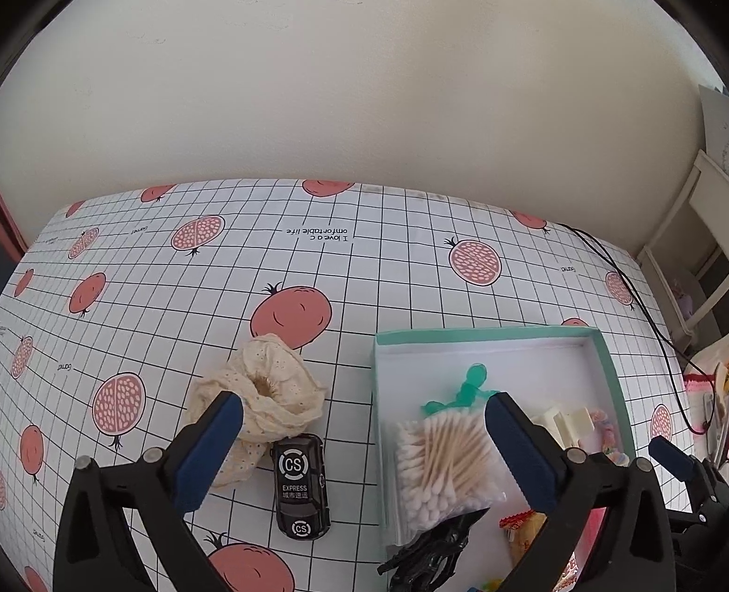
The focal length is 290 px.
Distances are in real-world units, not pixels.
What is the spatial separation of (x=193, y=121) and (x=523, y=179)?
52.0cm

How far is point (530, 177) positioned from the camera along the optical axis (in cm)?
37.9

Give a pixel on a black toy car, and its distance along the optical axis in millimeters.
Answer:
[298,486], 136 millimeters

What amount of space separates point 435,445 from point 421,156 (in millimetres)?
373

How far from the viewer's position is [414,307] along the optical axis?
9.97 inches

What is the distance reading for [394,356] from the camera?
0.697ft

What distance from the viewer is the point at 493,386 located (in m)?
0.205

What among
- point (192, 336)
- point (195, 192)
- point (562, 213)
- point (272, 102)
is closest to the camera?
point (192, 336)

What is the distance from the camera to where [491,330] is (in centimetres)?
20.8

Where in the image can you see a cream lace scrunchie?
(266,402)

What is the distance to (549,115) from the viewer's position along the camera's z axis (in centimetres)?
29.3

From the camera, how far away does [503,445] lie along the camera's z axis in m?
0.081

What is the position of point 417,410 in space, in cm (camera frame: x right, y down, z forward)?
(3.8, 8.2, 19.2)

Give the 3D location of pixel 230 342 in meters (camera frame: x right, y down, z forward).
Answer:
(-0.113, 0.038, 0.219)

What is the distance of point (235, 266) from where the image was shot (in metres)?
0.271

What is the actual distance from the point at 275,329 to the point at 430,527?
0.614 feet

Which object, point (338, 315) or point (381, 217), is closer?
point (338, 315)

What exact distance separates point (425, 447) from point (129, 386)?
0.248 meters

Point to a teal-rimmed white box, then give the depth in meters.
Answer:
[602, 360], 0.205 meters

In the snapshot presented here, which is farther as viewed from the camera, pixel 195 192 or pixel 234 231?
pixel 195 192
